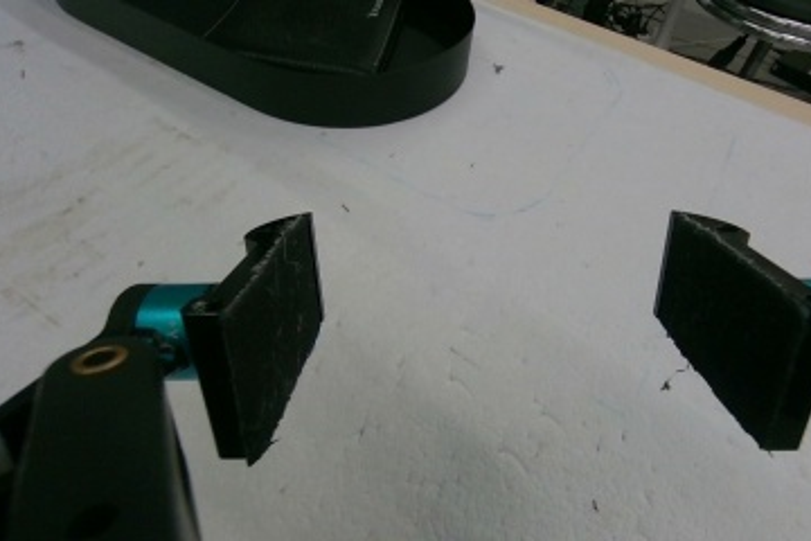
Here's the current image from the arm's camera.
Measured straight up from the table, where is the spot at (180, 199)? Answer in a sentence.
The spot at (180, 199) is 0.0cm above the table.
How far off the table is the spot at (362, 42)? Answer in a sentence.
Relative to the table, the height of the spot at (362, 42) is 1.5cm.
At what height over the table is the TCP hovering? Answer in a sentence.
To bring its tips level with the table, the hand must descend 6.6cm.
